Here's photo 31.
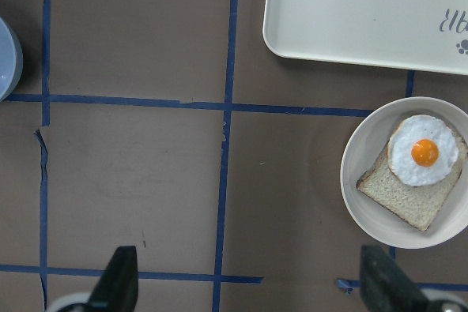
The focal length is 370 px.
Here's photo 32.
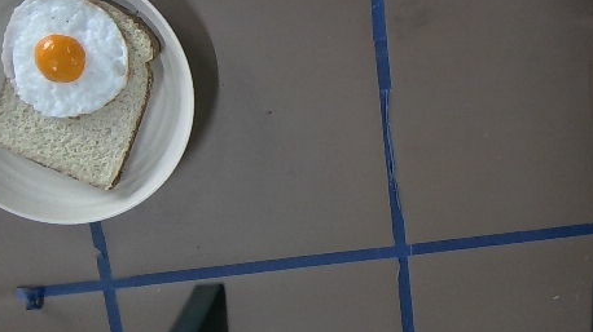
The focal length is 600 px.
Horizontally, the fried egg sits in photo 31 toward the right.
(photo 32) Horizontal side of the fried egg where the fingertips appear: right
